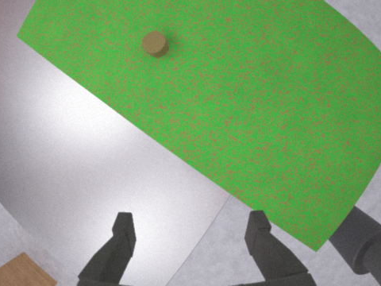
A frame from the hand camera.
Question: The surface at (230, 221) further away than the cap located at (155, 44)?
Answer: Yes

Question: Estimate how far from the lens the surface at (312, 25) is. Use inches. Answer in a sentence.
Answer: Measured from the camera, the surface at (312, 25) is 8.9 inches away.

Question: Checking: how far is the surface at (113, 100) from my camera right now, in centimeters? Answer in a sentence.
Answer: The range from the camera to the surface at (113, 100) is 27.5 centimeters.

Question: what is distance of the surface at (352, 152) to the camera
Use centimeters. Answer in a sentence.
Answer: The camera sees the surface at (352, 152) at a depth of 23.6 centimeters.

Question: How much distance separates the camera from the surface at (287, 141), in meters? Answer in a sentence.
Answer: Looking through the camera, the surface at (287, 141) is about 0.248 meters away.

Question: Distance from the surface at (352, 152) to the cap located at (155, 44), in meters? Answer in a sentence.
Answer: The 3D distance between the cap located at (155, 44) and the surface at (352, 152) comes to 0.296 meters.

